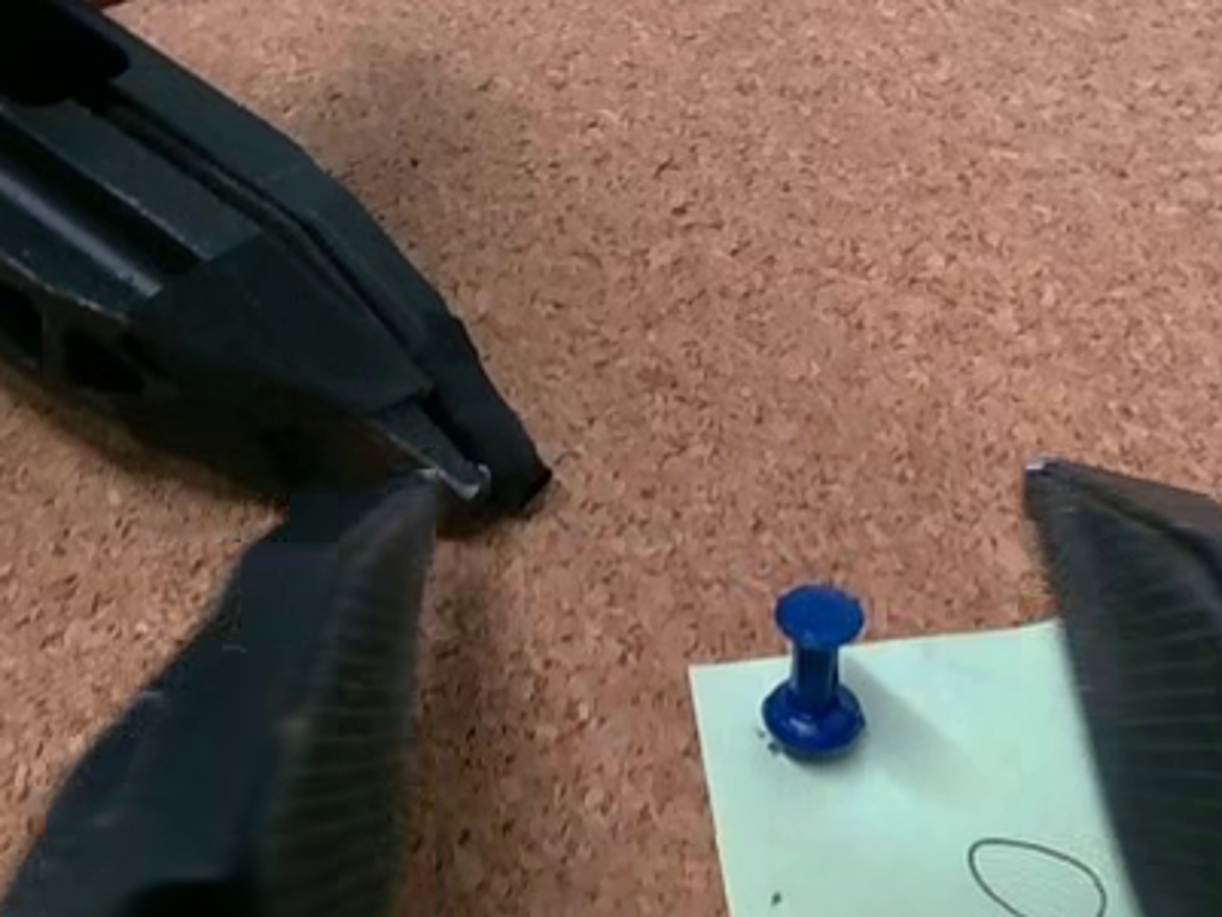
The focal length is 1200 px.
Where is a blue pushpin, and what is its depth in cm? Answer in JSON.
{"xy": [812, 665], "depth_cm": 9.2}
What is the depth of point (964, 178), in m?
0.152
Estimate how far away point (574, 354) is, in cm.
13.4
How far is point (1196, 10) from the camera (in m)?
0.177
